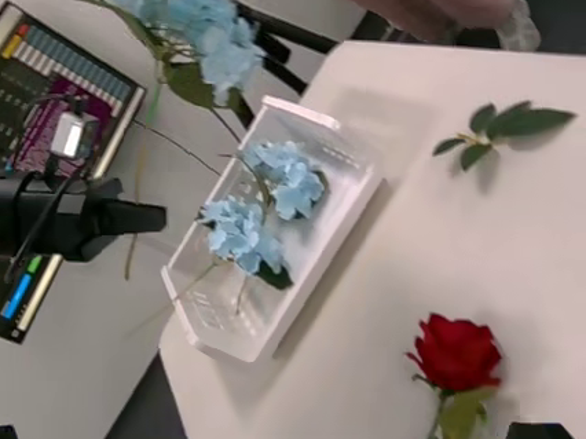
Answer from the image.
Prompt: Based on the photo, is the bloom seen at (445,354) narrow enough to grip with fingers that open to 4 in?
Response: Yes.

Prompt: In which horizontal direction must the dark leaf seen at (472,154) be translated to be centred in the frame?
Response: left

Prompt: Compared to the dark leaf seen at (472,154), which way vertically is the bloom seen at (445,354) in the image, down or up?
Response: down

